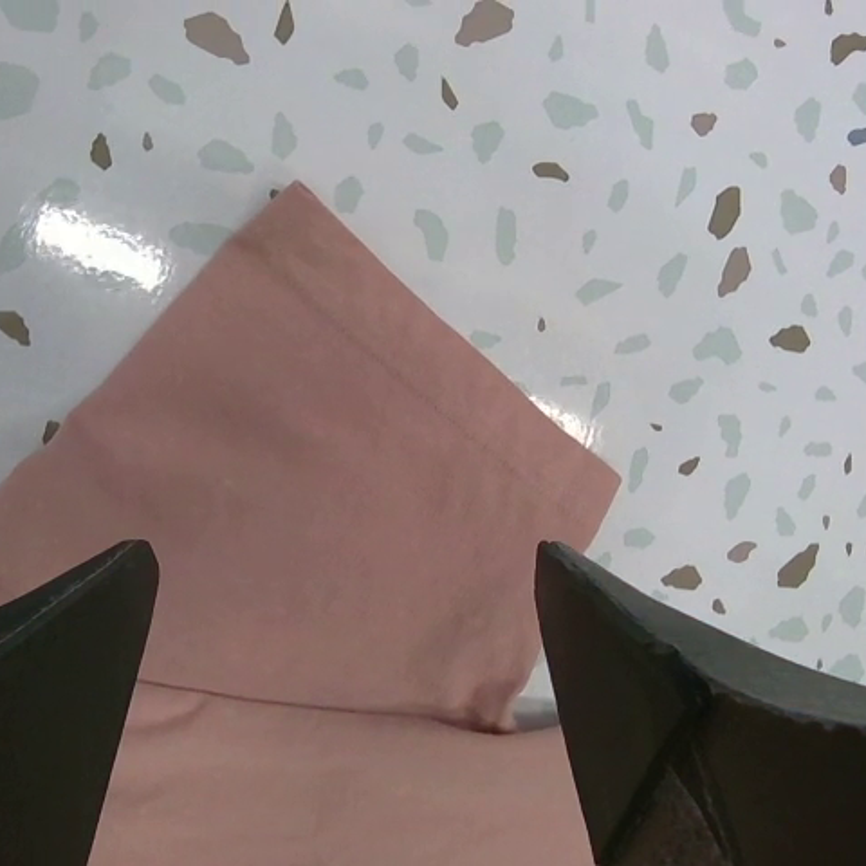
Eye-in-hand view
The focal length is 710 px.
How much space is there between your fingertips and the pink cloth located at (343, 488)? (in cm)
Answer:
10.2 centimeters
